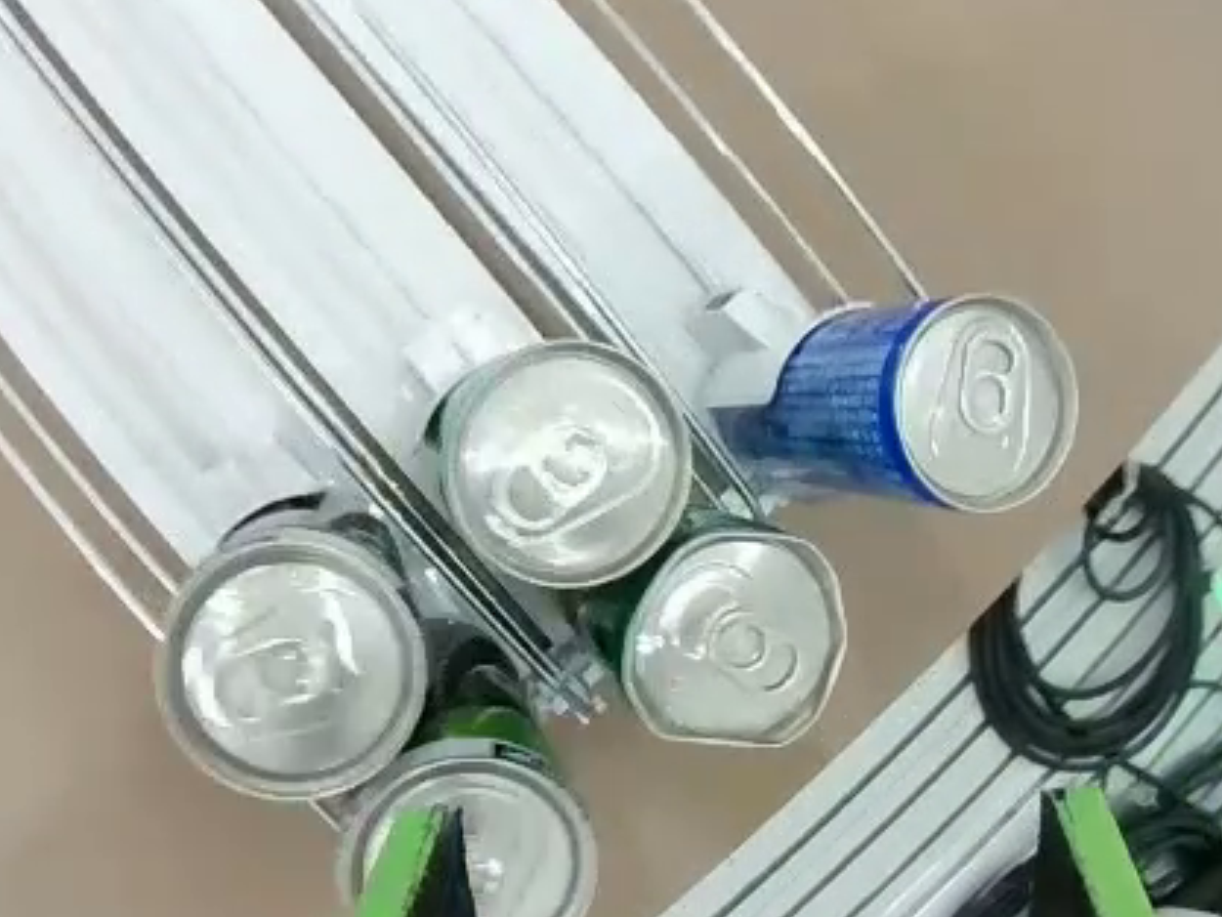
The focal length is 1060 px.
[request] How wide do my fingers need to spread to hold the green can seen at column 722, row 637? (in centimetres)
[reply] roughly 5.2cm
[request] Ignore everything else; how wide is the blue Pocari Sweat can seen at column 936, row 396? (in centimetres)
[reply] roughly 4.4cm
